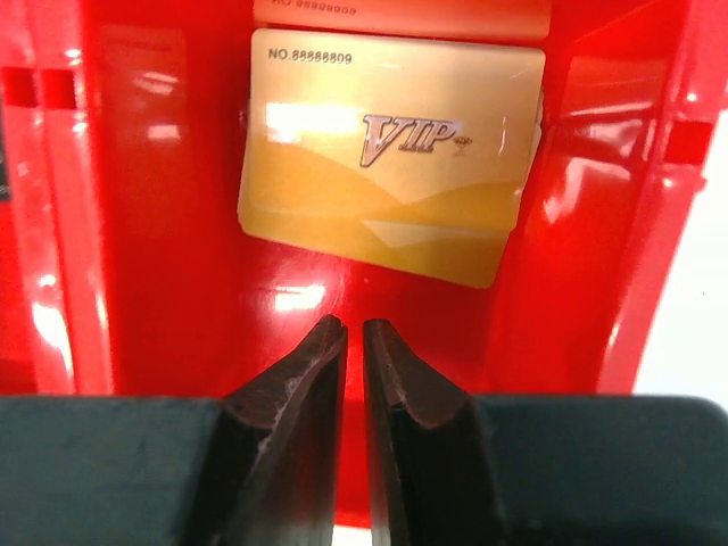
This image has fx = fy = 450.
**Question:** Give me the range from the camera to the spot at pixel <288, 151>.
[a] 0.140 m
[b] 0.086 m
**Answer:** a

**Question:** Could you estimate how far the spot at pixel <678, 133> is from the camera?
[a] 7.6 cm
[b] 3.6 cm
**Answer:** a

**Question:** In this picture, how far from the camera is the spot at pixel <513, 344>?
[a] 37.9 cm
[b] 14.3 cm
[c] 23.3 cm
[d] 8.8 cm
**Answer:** b

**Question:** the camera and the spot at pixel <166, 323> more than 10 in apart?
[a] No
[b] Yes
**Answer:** a

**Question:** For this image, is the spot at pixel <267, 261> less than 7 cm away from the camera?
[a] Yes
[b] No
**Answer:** b

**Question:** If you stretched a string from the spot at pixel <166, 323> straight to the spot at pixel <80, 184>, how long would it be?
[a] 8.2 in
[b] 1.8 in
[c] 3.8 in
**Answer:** b

